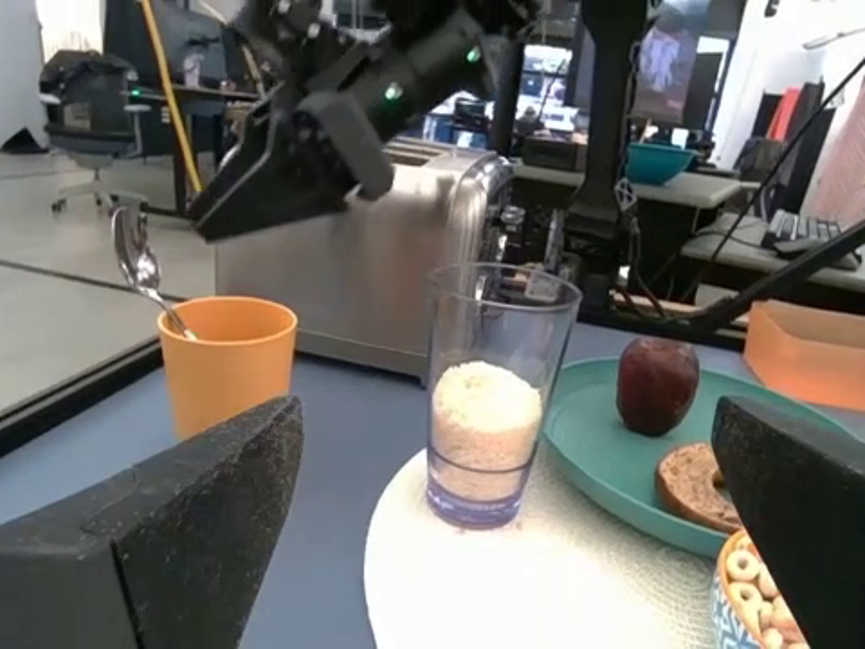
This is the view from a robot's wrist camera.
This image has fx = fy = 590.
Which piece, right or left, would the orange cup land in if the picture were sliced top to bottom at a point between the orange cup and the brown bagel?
Left.

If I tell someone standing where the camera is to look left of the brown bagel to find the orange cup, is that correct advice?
Yes.

